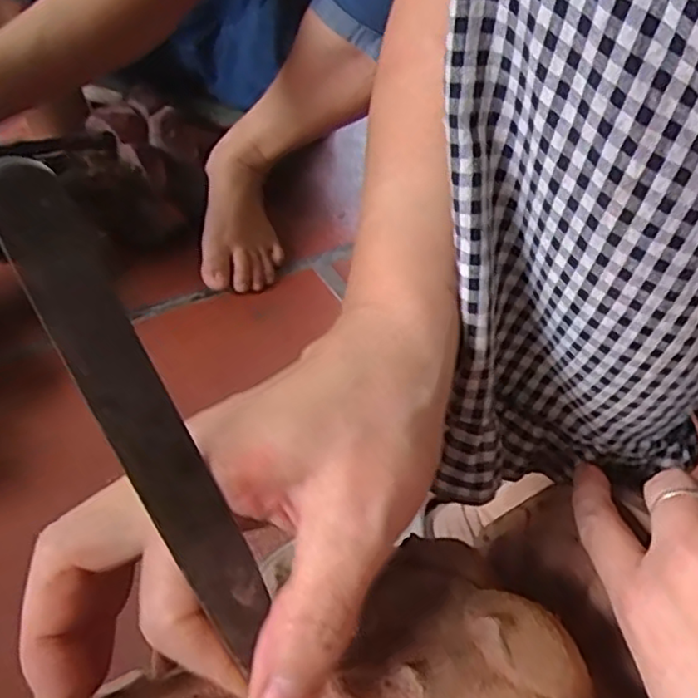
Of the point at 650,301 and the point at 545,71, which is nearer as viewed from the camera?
the point at 545,71

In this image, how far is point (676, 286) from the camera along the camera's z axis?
0.188 m

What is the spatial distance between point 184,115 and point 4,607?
50.2 centimetres

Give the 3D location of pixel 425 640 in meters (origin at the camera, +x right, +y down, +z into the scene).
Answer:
(0.023, 0.088, 0.204)

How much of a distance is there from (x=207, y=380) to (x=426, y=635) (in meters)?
0.410

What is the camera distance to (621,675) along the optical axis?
0.717ft

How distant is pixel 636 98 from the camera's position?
156 millimetres

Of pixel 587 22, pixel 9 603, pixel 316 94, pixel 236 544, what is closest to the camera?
pixel 587 22

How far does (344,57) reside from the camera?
0.563 m

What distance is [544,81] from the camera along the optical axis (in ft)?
0.560

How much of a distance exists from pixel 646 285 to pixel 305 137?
0.518 m

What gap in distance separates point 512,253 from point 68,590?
0.568ft

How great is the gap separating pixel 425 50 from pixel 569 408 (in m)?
0.152

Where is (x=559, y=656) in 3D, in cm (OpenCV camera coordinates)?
(6.1, 8.9, 19.6)

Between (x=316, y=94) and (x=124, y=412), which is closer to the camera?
(x=124, y=412)

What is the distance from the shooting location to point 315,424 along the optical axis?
0.590ft

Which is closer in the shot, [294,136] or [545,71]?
[545,71]

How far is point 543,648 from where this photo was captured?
0.644 ft

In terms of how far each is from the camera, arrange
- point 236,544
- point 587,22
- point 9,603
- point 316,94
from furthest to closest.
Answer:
point 316,94
point 9,603
point 236,544
point 587,22

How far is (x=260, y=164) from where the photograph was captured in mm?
662

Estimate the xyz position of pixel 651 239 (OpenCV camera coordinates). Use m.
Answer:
(0.080, -0.029, 0.178)

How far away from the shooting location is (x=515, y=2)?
0.168 m

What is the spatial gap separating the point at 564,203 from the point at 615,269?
0.024m
